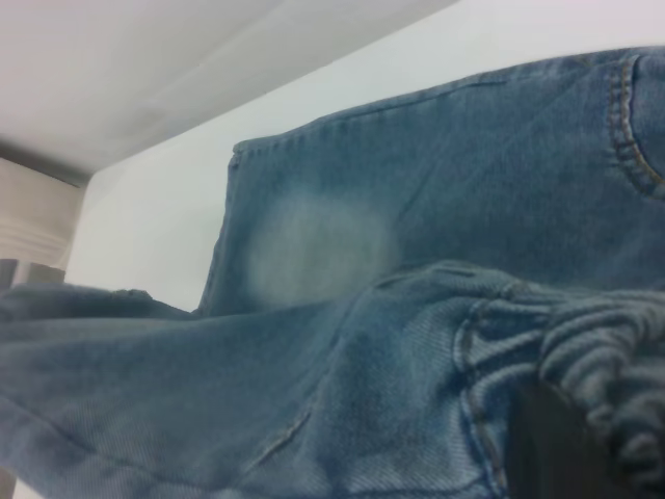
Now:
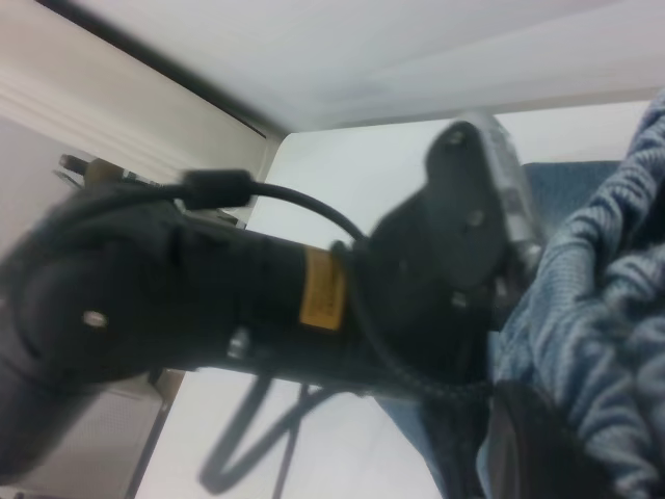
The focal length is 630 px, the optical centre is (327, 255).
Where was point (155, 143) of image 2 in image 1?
out of view
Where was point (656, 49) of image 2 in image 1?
[338, 27]
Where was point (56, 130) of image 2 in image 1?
out of view
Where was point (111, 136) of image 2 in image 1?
out of view
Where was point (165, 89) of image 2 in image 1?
out of view
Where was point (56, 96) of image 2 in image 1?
out of view
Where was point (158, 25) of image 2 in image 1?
out of view
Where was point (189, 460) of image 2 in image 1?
out of view
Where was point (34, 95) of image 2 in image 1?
out of view
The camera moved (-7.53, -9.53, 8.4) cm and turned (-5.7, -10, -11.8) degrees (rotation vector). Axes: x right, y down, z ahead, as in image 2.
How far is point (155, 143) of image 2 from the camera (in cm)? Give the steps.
In image 1: out of view, so can't triangulate
Depth by eye ≈ 88.3 cm
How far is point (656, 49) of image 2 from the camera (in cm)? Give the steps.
In image 1: (338, 27)
Lens distortion: small
Without the rotation = (338, 27) rotated by (5.7, 10, 11.8) degrees = (509, -34)
Disparity in x = 509 − 656 = -147 px
Pixels from centre = 509 − 327 = 182 px
Depth = (focal length × move right − pixels from centre × move ahead) / disparity = (630 × (-7.53) − 182 × 8.4) / (-147) = (-4743.9 − 1528.8) / (-147) = -6272.7 / (-147) = 42.7 cm
